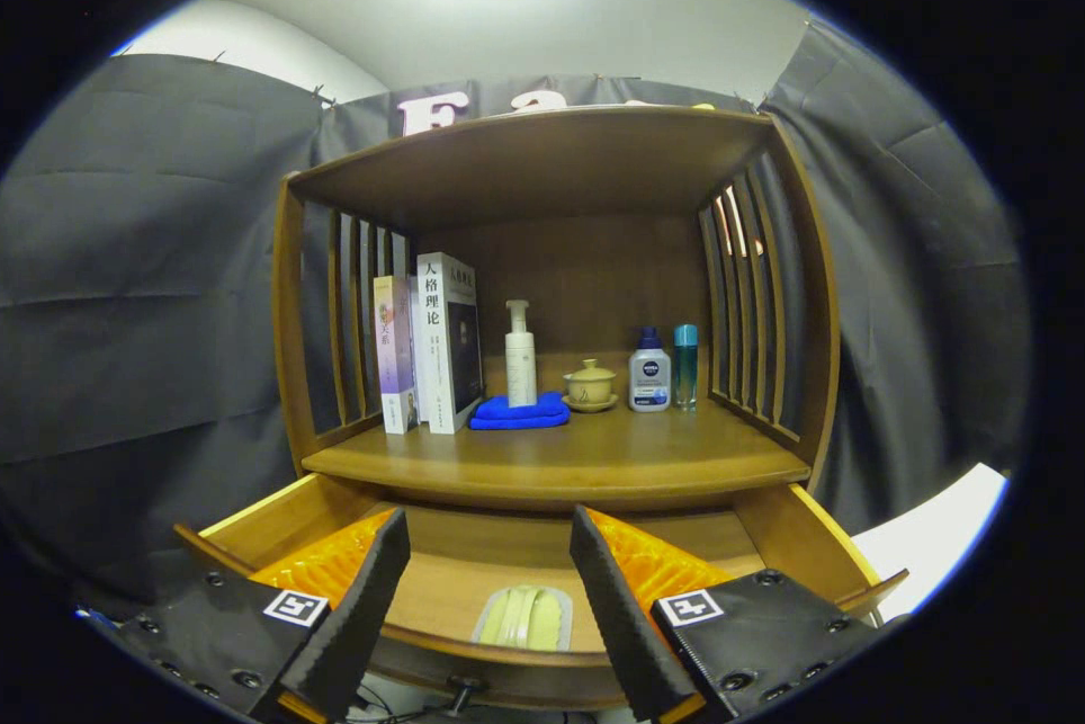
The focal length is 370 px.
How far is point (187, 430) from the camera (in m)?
0.67
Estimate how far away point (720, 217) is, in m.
0.43
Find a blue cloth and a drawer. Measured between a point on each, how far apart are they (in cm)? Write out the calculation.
Blue cloth: pixel (541, 416), depth ≈ 49.2 cm
Drawer: pixel (482, 551), depth ≈ 35.7 cm
Gap across the image ≈ 17.2 cm
Depth gap = 49.2 - 35.7 = 13.5 cm
Total distance = √(gap across the image² + depth gap²) = √(17.2² + 13.5²) = 21.9 cm
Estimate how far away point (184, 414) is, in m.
0.66
